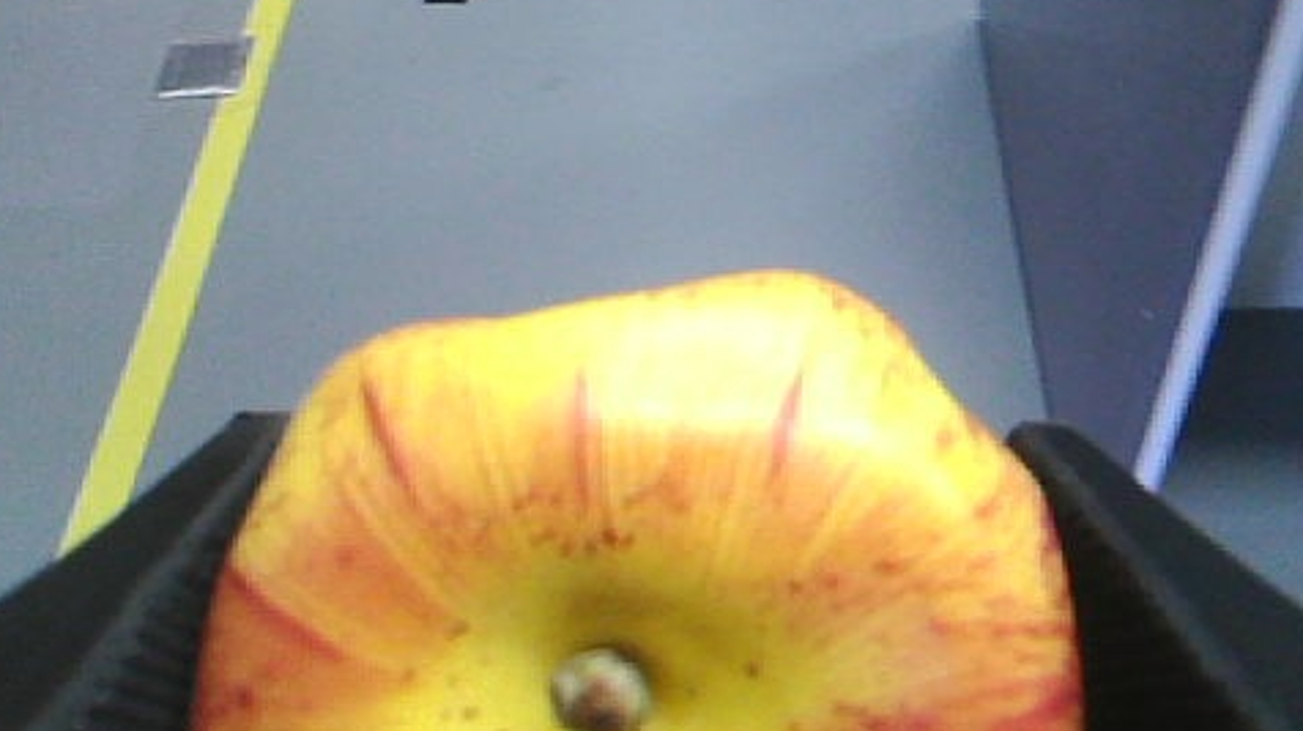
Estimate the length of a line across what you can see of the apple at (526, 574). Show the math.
True span ≈ 6.2 cm
Endpoints: (223, 574), (1063, 574)
Span in pixels = 1063 - 223 = 840 px
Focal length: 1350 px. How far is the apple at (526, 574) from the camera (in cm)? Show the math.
Distance from the camera = focal length · true span / span in pixels = 1350 · 6.2 / 840 = 10.0 cm
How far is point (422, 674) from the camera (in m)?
0.096
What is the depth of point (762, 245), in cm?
154.7
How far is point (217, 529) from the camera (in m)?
0.101
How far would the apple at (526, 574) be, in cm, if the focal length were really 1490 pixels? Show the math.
Distance from the camera = focal length · true span / span in pixels = 1490 · 6.2 / 840 = 11.0 cm
